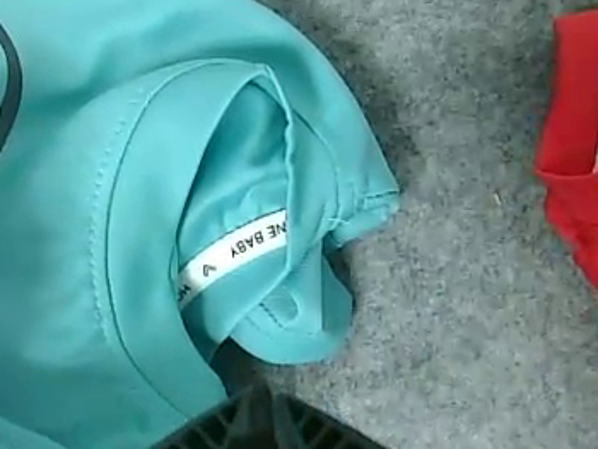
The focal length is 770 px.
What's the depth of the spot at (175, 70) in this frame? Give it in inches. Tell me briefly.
I'd say 8.6 inches.
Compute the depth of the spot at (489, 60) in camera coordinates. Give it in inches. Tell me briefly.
Roughly 9.5 inches.
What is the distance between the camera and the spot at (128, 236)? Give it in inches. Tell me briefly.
8.4 inches from the camera.
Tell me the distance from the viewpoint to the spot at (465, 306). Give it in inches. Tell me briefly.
The camera is 9.5 inches from the spot at (465, 306).
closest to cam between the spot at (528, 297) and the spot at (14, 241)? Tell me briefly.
It looks like the spot at (14, 241) is nearer.
